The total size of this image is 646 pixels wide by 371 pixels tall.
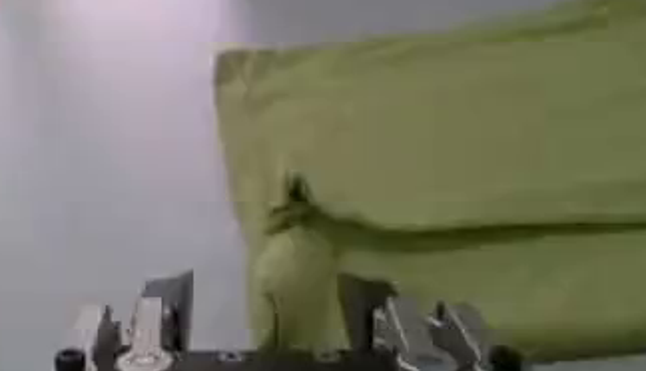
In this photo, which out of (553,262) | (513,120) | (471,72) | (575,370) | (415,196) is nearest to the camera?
(575,370)

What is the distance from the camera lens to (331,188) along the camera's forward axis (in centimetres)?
33.5

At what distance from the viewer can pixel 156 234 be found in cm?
32.2

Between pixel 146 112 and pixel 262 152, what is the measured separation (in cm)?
10.6

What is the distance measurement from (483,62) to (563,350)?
0.226m

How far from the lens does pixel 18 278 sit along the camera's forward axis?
304 millimetres

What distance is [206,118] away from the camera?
0.413m

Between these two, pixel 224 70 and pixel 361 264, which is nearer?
pixel 361 264

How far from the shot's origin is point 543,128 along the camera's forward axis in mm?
368

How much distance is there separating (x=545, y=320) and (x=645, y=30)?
27.2 centimetres

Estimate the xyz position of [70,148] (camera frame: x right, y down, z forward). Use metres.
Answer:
(-0.159, -0.023, 0.398)

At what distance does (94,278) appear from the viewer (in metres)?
0.300

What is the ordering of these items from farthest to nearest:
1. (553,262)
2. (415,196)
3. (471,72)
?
(471,72), (415,196), (553,262)

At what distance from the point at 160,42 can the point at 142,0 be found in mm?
125

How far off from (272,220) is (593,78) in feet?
0.716

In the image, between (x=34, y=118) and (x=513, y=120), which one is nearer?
(x=513, y=120)

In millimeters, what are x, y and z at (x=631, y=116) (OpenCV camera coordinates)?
(160, -37, 370)

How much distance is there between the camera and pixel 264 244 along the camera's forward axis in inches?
11.91

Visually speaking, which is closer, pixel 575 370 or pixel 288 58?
pixel 575 370

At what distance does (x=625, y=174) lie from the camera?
0.329m

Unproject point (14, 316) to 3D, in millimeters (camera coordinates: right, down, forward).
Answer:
(-137, 59, 283)

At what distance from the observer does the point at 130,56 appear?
0.508 m
